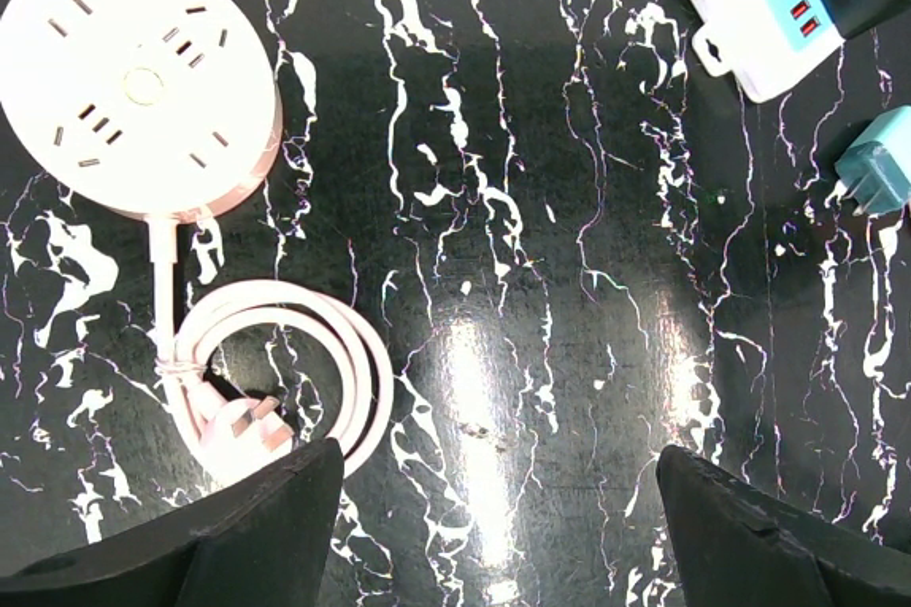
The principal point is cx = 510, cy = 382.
Find the teal plug in the camera frame (x right, y down, z forward) and report its coordinates in cm.

20.9, -11.9, 34.3

Please provide the x, y, z coordinates, in cm, of the white charger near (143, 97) in a frame centered at the closed fingertips of the gripper and aligned with the camera (x right, y down, z forward).

-14.5, -13.3, 9.6

